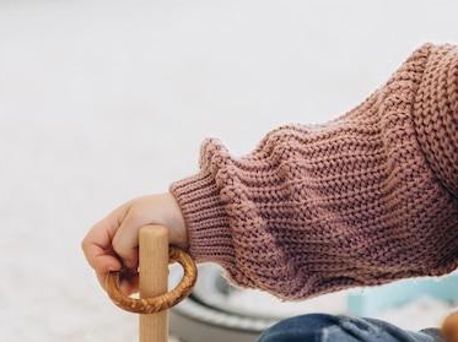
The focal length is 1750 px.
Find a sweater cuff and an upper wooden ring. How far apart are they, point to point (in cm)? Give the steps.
Sweater cuff: pixel (204, 220), depth ≈ 115.2 cm
Upper wooden ring: pixel (162, 298), depth ≈ 114.2 cm
Difference in the image plane ≈ 5.8 cm
Depth difference = 115.2 − 114.2 = 1.0 cm
Straight-line distance = √(difference in the image plane² + depth difference²) = √(5.8² + 1.0²) = 5.9 cm
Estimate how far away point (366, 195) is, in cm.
113.9
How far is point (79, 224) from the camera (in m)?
1.702
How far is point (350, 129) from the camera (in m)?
1.159
